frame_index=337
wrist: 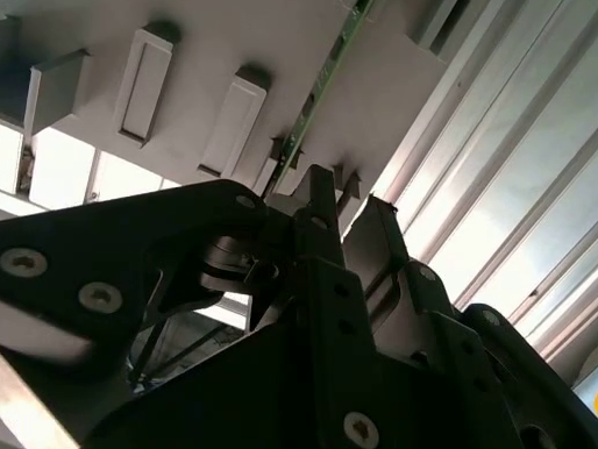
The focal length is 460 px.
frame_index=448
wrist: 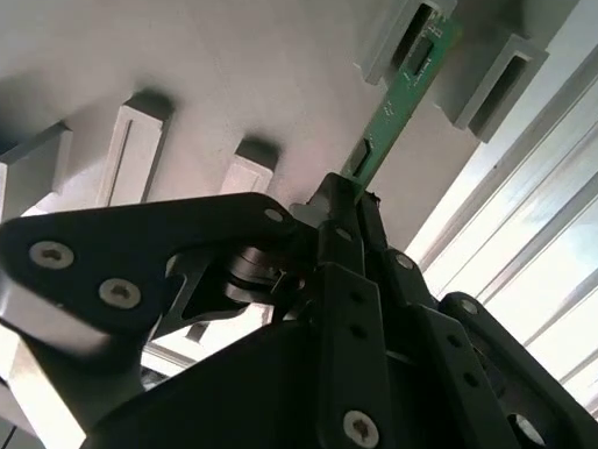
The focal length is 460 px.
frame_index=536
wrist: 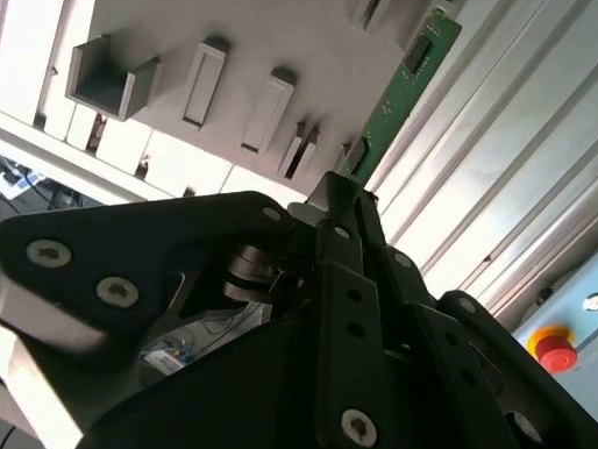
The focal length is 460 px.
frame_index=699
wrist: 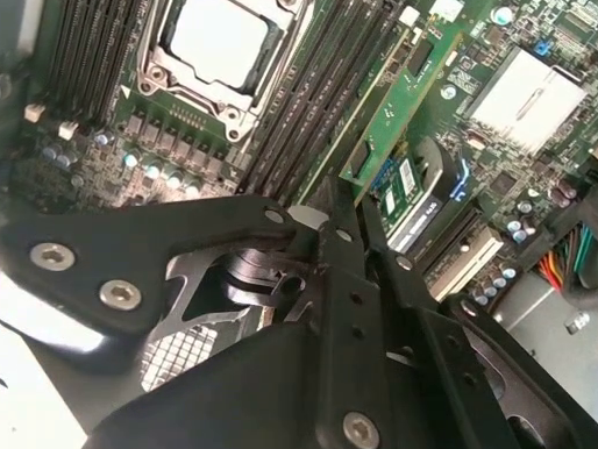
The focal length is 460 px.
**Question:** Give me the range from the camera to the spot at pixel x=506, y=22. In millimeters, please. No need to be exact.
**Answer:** 222 mm

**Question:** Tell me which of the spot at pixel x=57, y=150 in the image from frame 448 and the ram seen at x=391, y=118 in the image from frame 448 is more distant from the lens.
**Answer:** The spot at pixel x=57, y=150 in the image from frame 448

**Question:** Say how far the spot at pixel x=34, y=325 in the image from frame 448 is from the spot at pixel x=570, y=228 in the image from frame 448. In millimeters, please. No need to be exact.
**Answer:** 221 mm

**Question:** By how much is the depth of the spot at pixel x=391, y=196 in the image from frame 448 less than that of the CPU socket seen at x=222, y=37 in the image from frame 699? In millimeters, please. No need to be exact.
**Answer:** 39 mm

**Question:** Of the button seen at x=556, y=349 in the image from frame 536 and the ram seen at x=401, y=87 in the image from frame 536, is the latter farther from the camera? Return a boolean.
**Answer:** False

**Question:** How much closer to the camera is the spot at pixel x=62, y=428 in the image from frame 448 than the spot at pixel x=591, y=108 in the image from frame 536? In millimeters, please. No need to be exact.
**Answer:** 240 mm

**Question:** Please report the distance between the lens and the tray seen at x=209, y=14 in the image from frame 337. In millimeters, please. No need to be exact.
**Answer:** 215 mm

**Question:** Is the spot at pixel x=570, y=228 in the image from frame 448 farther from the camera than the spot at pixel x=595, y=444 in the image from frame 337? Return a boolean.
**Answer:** True

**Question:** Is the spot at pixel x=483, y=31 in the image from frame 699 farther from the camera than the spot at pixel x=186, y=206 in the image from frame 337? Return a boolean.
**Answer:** True

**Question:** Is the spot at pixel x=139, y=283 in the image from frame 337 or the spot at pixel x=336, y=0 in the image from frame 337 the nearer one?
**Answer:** The spot at pixel x=139, y=283 in the image from frame 337

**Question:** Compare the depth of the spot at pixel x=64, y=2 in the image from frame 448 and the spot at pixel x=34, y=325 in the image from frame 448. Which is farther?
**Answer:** The spot at pixel x=64, y=2 in the image from frame 448

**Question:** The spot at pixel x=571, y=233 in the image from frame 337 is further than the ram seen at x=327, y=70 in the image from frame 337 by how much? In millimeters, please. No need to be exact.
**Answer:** 48 mm

